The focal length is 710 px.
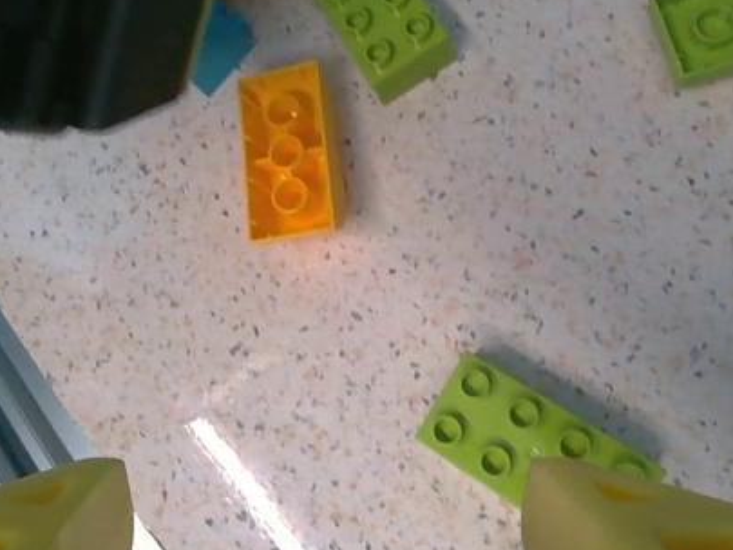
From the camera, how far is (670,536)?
0.073m

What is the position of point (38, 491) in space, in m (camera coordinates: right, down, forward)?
(-0.037, 0.024, 0.079)

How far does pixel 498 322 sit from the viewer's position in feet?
0.785

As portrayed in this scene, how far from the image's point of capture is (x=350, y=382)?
0.814 ft

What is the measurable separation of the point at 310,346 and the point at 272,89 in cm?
9.4

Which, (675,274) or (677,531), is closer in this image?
(677,531)

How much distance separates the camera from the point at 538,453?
0.209m

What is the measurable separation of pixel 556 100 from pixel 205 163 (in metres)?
0.135

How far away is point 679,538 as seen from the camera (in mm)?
73

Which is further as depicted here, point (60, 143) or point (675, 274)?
point (60, 143)

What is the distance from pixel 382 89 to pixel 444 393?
0.108 meters

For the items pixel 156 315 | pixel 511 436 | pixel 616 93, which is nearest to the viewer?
pixel 511 436

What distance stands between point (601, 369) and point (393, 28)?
134 millimetres

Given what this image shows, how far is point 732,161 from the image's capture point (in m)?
0.230

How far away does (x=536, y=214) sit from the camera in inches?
9.54

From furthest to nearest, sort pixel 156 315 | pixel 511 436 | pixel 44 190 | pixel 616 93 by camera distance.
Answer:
pixel 44 190 > pixel 156 315 > pixel 616 93 > pixel 511 436

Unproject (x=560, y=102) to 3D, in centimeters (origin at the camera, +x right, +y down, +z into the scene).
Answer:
(6.7, -6.0, 24.7)

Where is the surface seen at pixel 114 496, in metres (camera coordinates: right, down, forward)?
(-0.031, 0.027, 0.086)

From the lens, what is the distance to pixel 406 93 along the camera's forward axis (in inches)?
10.31

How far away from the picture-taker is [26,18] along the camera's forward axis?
153 mm

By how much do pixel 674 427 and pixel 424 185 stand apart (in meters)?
0.110

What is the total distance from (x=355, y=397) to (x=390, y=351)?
0.064 feet

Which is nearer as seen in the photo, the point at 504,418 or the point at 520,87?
the point at 504,418
